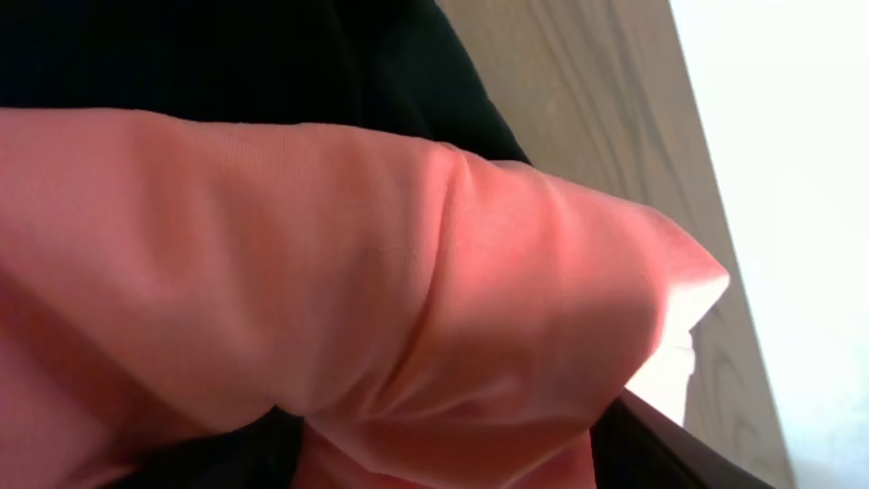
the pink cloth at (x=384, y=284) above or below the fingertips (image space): Above.
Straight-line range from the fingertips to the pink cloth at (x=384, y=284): 0.030 m.
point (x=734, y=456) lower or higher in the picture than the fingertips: Lower.
